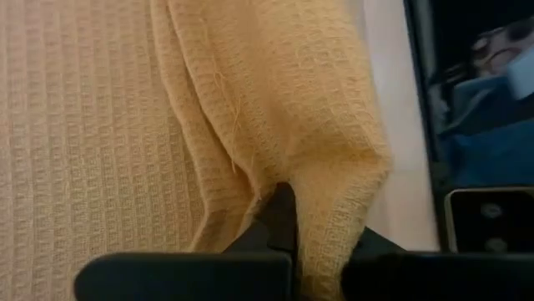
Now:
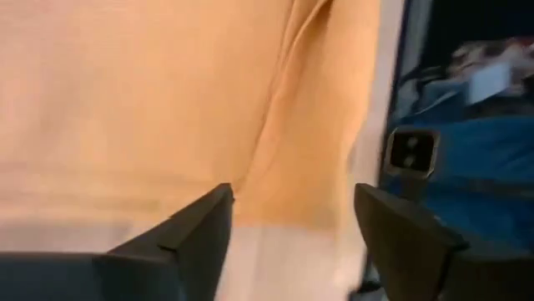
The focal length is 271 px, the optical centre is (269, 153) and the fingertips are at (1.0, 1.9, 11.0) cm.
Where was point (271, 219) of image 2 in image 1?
out of view
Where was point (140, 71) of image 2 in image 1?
out of view
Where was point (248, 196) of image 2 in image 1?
out of view
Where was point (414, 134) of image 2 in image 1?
[489, 194]
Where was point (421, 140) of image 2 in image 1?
[507, 206]
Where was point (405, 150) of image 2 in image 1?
[481, 221]
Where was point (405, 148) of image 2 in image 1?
[479, 218]
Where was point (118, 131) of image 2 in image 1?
out of view
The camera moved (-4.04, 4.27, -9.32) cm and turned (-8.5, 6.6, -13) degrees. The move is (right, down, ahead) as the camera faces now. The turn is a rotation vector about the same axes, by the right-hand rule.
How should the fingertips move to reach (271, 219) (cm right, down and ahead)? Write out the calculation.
Same point in image 1: out of view, so can't triangulate
Depth ≈ 20.0 cm
Right of the camera = (x − centre x) × depth ÷ focal length = (271 − 269) × 20.0 ÷ 271 = 0.1 cm
Down from the camera = (y − centre y) × depth ÷ focal length = (219 − 153) × 20.0 ÷ 271 = 4.9 cm
From the fingertips = (right, down, depth) − fingertips = (0.1, 4.9, 20.0) − (1.0, 1.9, 11.0) = (-0.9, 3.0, 9.0) cm
If I closed now, would that point be between the fingertips? no
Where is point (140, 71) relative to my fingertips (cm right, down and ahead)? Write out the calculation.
Same point in image 1: out of view, so can't triangulate
Depth ≈ 14.0 cm
Right of the camera = (x − centre x) × depth ÷ focal length = (140 − 269) × 14.0 ÷ 271 = -6.7 cm
Down from the camera = (y − centre y) × depth ÷ focal length = (71 − 153) × 14.0 ÷ 271 = -4.2 cm
From the fingertips = (right, down, depth) − fingertips = (-6.7, -4.2, 14.0) − (1.0, 1.9, 11.0) = (-7.7, -6.1, 3.0) cm
If I closed now, would that point be between the fingertips? no
